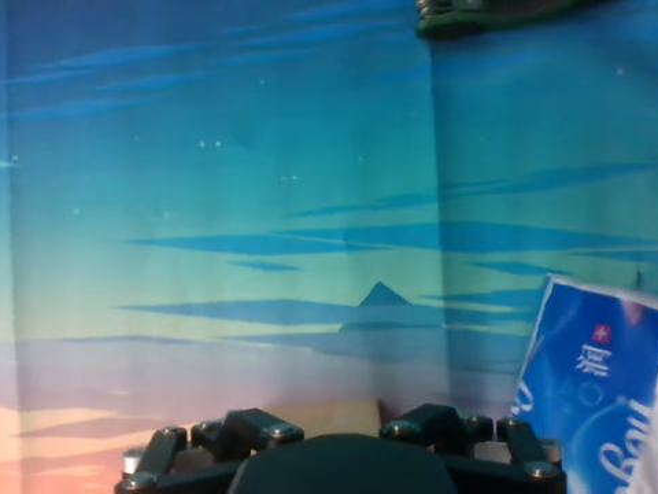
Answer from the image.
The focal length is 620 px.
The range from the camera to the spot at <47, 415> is 32 centimeters.
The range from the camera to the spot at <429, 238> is 31 centimeters.
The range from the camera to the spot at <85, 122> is 32 centimeters.
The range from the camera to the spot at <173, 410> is 32 centimeters.
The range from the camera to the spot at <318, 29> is 31 centimeters.
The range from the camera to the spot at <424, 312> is 31 centimeters.
